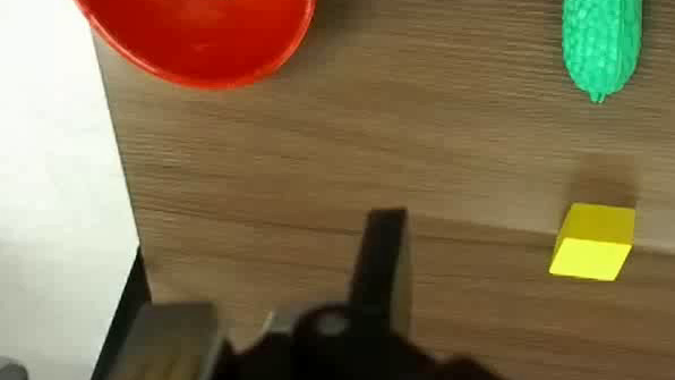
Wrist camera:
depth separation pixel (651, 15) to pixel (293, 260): 19 cm
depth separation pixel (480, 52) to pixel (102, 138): 109 cm
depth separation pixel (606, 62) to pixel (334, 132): 15 cm
